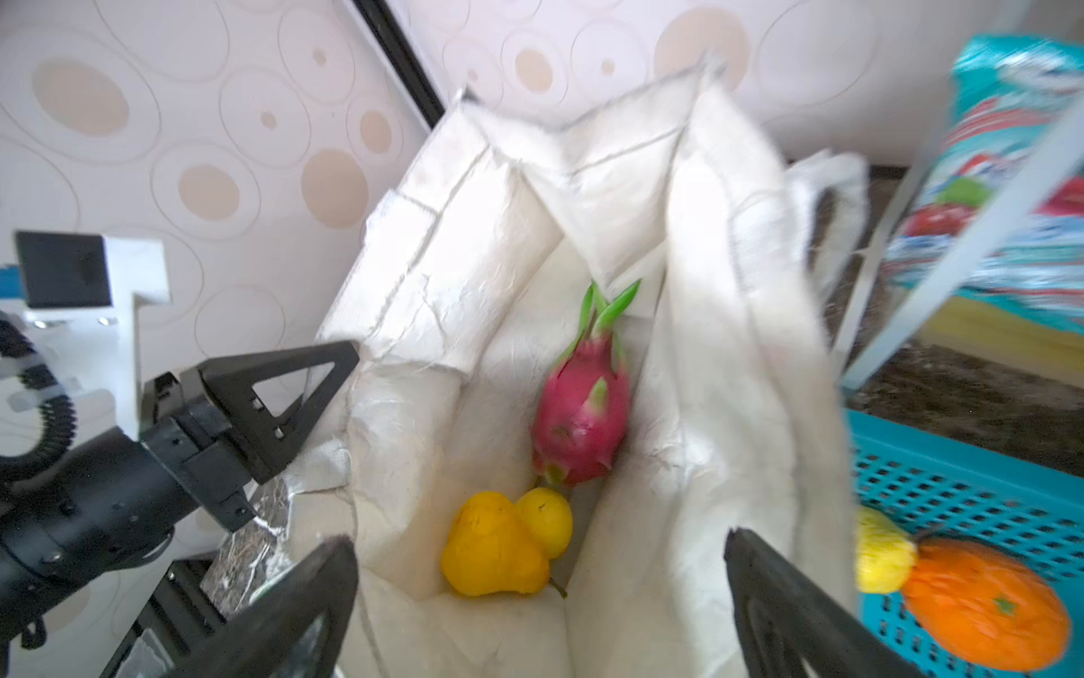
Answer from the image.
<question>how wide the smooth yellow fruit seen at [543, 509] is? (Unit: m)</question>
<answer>0.039 m</answer>
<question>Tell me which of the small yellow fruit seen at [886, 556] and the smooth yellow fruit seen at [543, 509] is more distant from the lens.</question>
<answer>the smooth yellow fruit</answer>
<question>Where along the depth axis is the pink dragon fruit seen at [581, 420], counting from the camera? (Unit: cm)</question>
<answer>32.0 cm</answer>
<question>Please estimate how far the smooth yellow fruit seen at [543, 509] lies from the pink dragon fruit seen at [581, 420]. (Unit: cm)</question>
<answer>8.1 cm</answer>
